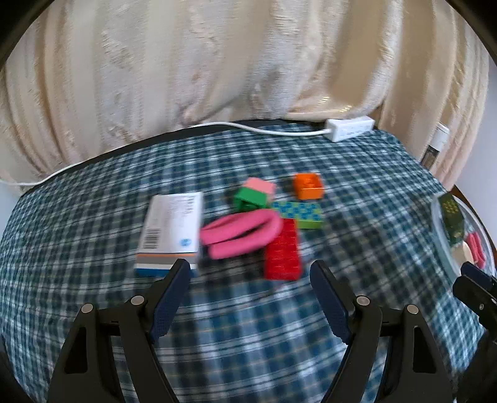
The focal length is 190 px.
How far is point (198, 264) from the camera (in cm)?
18.4
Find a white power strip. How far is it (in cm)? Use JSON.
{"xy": [342, 129], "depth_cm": 34.7}
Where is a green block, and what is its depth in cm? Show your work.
Location: (247, 199)
Edges: (234, 199), (266, 201)
Apparent size = √((266 - 234)² + (201 - 199)²) = 32 px
Physical size ≈ 3.5 cm
Depth = focal length · physical size / apparent size = 190 · 3.5 / 32 = 20.8 cm
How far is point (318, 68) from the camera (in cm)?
33.4
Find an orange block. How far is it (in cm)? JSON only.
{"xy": [307, 185], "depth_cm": 23.7}
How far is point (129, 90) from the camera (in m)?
0.27
